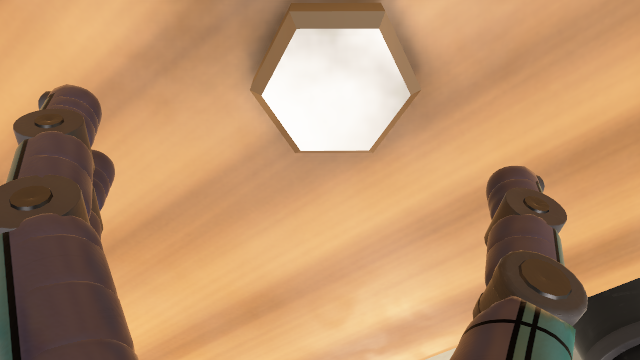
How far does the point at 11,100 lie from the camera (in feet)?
0.444

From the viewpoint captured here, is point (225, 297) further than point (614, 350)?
No

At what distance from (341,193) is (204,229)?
59mm

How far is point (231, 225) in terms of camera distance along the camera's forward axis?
168 mm

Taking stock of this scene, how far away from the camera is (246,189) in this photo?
0.158 meters

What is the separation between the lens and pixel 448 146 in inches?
5.78

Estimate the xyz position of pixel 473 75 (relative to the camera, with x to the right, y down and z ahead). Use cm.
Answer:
(5.0, -3.4, 13.1)

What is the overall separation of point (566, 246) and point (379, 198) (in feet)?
0.288

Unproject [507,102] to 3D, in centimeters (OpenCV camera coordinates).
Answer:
(6.3, -2.6, 13.7)

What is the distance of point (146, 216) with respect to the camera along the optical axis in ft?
0.542

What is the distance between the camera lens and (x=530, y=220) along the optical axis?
0.077 m

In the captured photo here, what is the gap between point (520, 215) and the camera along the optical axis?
79mm

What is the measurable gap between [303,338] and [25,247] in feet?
0.610

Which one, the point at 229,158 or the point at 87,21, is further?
the point at 229,158

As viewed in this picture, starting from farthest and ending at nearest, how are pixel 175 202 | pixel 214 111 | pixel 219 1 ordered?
pixel 175 202, pixel 214 111, pixel 219 1

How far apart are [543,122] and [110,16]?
144 millimetres

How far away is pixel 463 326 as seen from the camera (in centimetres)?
21.0

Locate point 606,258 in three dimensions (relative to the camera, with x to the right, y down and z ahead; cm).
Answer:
(12.8, 3.5, 18.1)

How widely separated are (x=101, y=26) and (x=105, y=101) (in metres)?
0.025

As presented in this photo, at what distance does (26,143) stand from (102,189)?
0.023 m

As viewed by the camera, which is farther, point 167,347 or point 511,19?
point 167,347

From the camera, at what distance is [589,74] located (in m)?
0.131

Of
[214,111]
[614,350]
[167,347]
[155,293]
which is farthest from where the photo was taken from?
[614,350]
